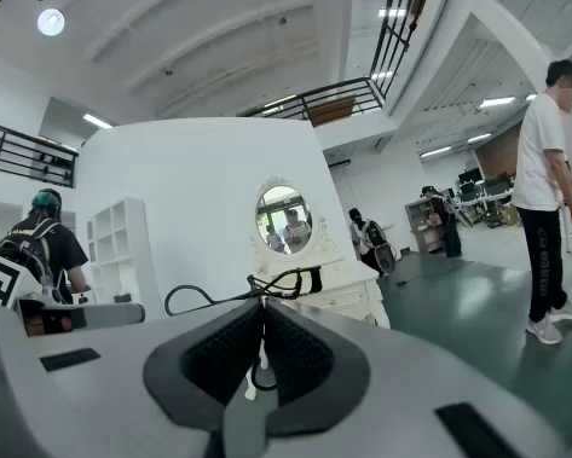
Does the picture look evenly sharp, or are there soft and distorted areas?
It's a little soft overall, and the wide-angle lens bends straight lines, especially toward the edges.

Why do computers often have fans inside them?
Fans move hot air away from parts like the processor so they don't overheat.

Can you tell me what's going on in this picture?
A wide-angle view past a dark gripper shows a bright, high-ceilinged room with a white dressing table and oval mirror, and several people standing around on a green floor.

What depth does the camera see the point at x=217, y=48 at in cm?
Relative to the camera, the point at x=217, y=48 sits at a depth of 301 centimeters.

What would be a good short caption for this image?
Gripper's view of a busy white studio

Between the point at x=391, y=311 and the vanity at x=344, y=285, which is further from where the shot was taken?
As for the vanity at x=344, y=285 and the point at x=391, y=311, the farther away is the point at x=391, y=311.

